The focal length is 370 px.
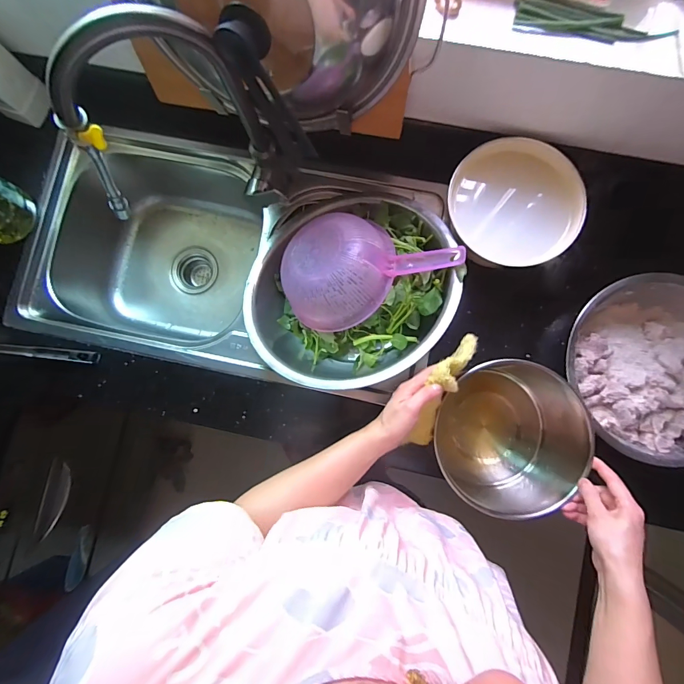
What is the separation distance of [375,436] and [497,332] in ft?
1.036

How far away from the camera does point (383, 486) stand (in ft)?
1.781

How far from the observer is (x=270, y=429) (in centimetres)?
66.1

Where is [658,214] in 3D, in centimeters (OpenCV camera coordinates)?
(55.3, -22.2, 64.8)

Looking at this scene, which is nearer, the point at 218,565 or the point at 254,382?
the point at 218,565

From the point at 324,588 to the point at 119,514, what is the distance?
1.210 m

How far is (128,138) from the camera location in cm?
63.0

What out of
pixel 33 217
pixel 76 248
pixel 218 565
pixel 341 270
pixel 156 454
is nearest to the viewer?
pixel 218 565

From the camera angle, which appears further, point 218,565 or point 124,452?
point 124,452

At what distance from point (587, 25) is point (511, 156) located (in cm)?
16.8

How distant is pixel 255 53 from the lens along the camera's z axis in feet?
1.286

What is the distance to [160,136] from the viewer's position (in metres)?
0.650

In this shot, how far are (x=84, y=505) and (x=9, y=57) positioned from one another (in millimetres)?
1017

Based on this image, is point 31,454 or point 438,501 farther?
point 438,501

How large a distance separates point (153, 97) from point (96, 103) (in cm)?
8.4

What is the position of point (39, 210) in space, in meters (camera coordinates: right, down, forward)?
(-0.580, -0.252, 0.710)

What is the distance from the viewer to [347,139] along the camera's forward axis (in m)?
0.733

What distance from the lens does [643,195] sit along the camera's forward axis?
2.027 feet

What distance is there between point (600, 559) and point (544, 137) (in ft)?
2.138

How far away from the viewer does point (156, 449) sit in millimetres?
1305

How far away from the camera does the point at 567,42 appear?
45.5 cm

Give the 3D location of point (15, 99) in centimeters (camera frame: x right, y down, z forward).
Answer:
(-58.4, -43.4, 66.2)

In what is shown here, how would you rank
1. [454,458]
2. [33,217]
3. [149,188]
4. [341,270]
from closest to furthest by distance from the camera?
1. [341,270]
2. [454,458]
3. [33,217]
4. [149,188]
